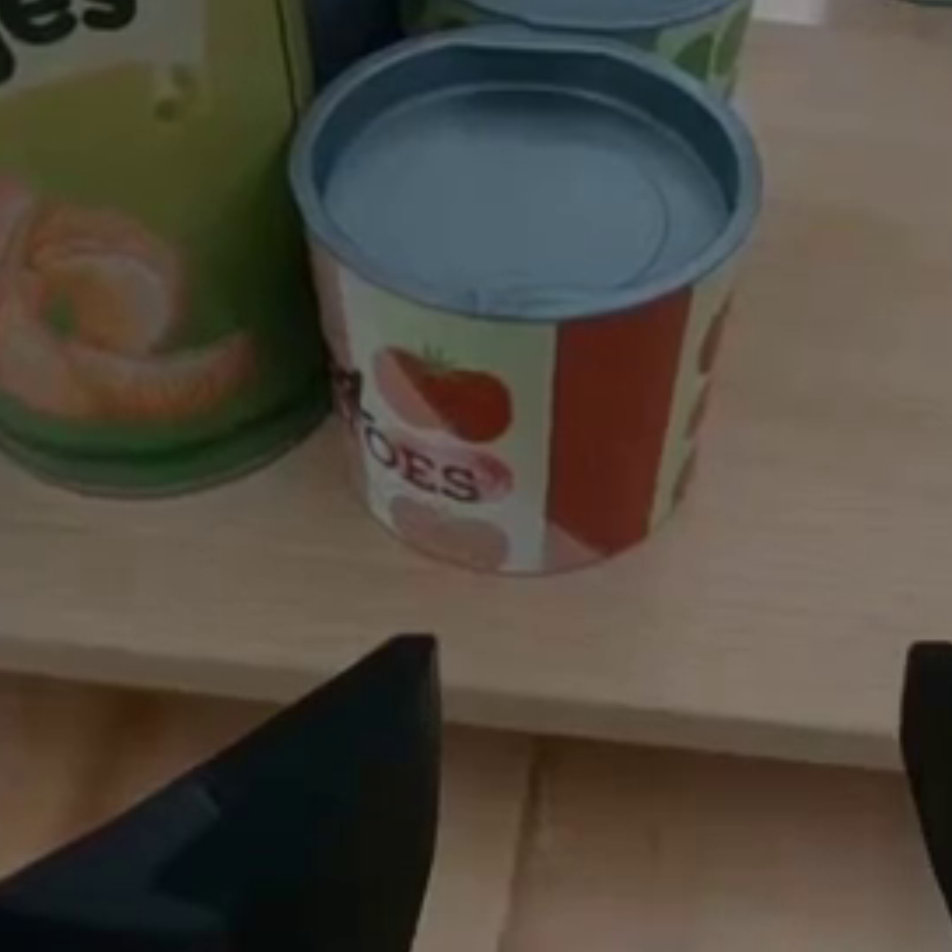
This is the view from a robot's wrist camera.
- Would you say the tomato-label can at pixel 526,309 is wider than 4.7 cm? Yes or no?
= Yes
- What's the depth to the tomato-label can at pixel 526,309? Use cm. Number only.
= 14.6
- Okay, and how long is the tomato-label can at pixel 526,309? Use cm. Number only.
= 8.6
